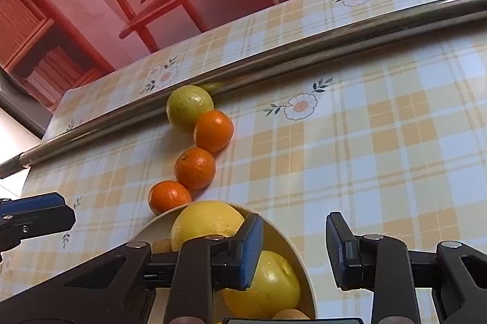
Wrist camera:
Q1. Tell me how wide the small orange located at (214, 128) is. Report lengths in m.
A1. 0.035 m

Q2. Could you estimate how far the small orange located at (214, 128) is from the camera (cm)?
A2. 30.9 cm

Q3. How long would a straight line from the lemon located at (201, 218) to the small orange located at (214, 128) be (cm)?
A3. 11.1 cm

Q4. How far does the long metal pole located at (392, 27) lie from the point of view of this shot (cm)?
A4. 29.7 cm

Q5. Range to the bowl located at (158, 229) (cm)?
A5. 27.2 cm

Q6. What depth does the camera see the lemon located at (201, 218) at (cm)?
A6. 21.6 cm

